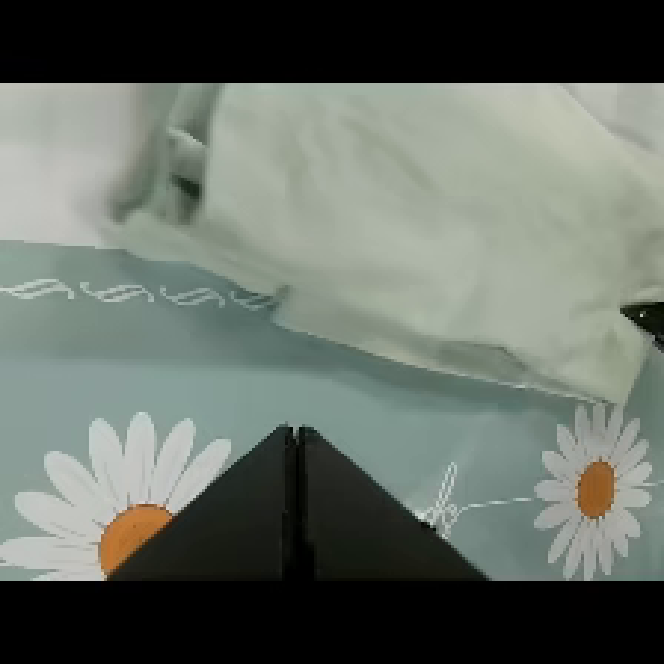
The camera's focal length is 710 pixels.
Which of these is closer to the viewer: the spot at pixel <641, 440> or the spot at pixel <235, 437>?
spot at pixel <235, 437>

The spot at pixel <517, 286> or the spot at pixel <117, 460>: which one is nearer the camera?
spot at pixel <117, 460>

I want to know how far the spot at pixel <297, 238> is from the camera. I need it in centimetres. Just the number.
35.0

What distance separates the spot at pixel <517, 286> from the spot at pixel <297, 238>, in centimetres? Just the number.
15.1

